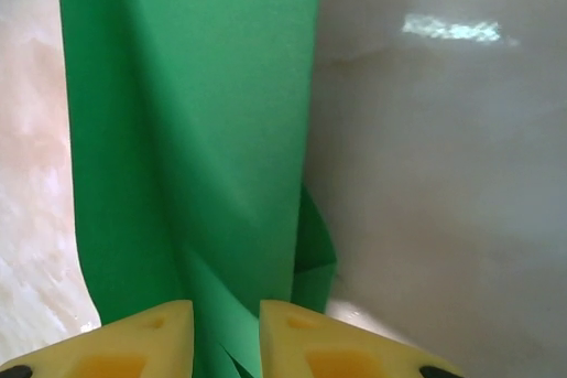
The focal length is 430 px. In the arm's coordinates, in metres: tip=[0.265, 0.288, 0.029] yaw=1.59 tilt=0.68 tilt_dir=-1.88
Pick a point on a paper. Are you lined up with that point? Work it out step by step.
Paper: pixel (188, 30)
Going straight down, the gripper lands at: (250, 302)
Gap right in the image ≈ -0.012 m
Gap up in the image ≈ 0.061 m
Image right, in the arm's axes = (cos(yaw), sin(yaw)) = (cos(1.59), sin(1.59)) = (-0.019, 1.000)
Image up, in the arm's axes = (-sin(yaw), cos(yaw)) = (-1.000, -0.019)
Move = gap right × image right + gap up × image up = -0.012 × (-0.019, 1.000) + 0.061 × (-1.000, -0.019) = (-0.061, -0.013) m
New position = tip + move = (0.265, 0.288) + (-0.061, -0.013) = (0.204, 0.275) m
Distance to move = √((-0.061)² + (-0.013)²) = 0.062 m
Lined up (within 0.02 m)? 0.062 ≥ 0.02, so no
